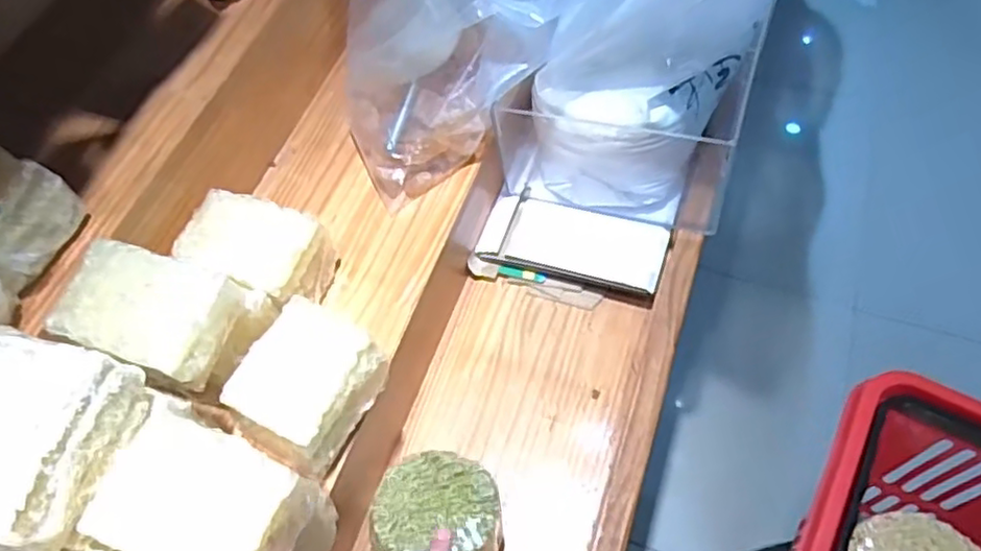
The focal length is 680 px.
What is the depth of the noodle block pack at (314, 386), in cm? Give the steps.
Edge pixels: (347, 319), (261, 442)
Physical size: about 12.8 cm
Apparent size = sqrt((347 - 261)^2 + (442 - 319)^2) = 150 px
Distance = focal length * physical size / apparent size = 680 * 12.8 / 150 = 58.0 cm
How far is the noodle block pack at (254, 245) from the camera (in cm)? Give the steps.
Edge pixels: (191, 216), (334, 276)
Physical size: about 14.8 cm
Apparent size = sqrt((334 - 191)^2 + (276 - 216)^2) = 155 px
Distance = focal length * physical size / apparent size = 680 * 14.8 / 155 = 64.9 cm
